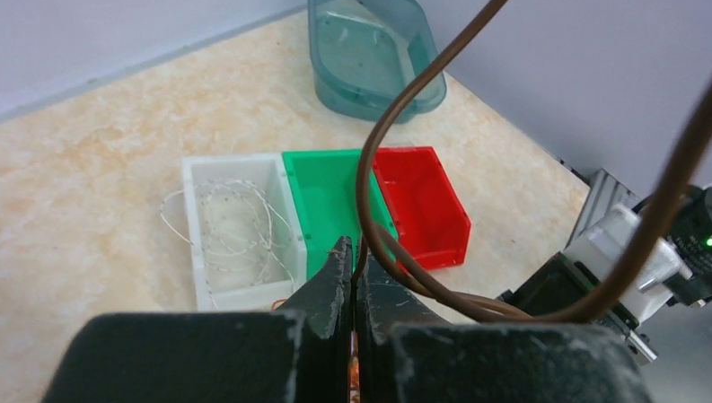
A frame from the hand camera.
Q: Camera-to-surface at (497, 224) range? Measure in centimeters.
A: Around 67.2 centimetres.
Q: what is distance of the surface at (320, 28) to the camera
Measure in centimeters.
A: Roughly 80.2 centimetres from the viewpoint.
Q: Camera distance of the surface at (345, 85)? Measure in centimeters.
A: I'd estimate 60.4 centimetres.
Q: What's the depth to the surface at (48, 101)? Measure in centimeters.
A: About 51.5 centimetres from the camera.
